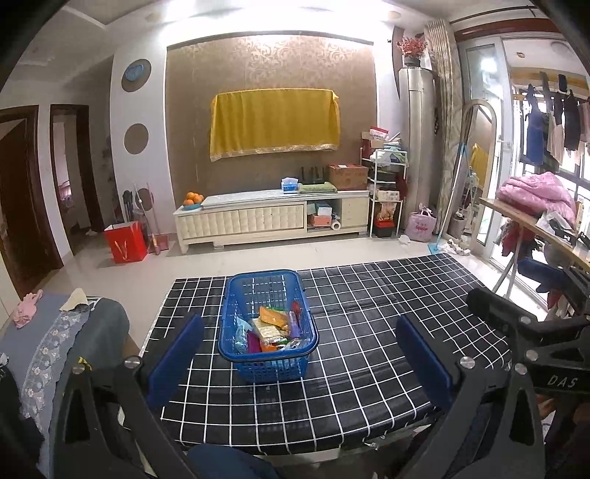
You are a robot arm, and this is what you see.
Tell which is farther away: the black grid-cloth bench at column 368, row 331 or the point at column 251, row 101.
The point at column 251, row 101

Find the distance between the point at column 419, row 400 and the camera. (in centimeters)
Approx. 33.6 centimeters

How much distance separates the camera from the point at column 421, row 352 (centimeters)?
Approx. 7.9 centimeters

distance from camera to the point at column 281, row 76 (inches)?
Approx. 65.4 inches

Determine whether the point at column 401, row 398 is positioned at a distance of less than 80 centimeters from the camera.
Yes

